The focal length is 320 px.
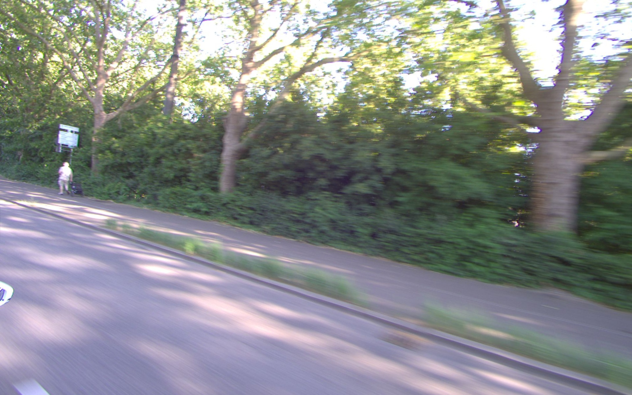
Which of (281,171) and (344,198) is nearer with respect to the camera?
(344,198)

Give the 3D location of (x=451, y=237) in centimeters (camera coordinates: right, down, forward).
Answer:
(341, 77, 827)

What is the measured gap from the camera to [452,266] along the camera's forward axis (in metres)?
8.16

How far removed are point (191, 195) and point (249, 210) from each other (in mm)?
3459

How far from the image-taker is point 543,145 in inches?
302

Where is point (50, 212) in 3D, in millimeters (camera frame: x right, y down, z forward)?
(-8863, 183, 10790)

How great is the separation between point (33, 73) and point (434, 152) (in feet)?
90.5

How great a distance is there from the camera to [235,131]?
13430mm

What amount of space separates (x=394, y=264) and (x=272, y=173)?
5345mm

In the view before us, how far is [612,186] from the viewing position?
709 centimetres

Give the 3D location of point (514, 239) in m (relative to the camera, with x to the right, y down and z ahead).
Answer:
(4.78, 0.78, 7.87)

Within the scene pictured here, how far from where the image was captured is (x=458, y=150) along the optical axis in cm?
835

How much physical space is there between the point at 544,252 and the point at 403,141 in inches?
174

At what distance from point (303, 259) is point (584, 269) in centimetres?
629

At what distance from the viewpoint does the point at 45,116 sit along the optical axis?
2268 centimetres

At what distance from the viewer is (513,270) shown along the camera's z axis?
7492 mm

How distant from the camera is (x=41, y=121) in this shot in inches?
915

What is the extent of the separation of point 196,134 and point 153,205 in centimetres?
398

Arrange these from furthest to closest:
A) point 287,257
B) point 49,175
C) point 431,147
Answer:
point 49,175, point 431,147, point 287,257

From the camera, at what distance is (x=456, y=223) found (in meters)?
8.47

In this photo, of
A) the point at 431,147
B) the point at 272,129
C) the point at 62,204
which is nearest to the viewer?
the point at 431,147

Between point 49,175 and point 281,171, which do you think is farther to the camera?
point 49,175

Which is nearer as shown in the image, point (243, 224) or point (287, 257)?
point (287, 257)
